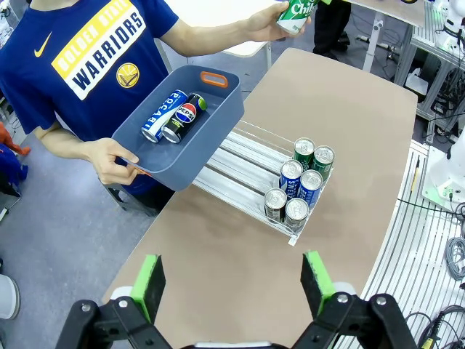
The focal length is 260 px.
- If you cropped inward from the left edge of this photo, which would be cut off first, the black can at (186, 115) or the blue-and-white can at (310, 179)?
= the black can
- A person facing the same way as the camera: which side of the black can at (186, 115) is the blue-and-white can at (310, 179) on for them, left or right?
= right
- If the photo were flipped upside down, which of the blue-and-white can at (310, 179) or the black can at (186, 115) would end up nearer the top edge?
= the blue-and-white can
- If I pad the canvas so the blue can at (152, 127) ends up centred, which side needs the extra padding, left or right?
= left
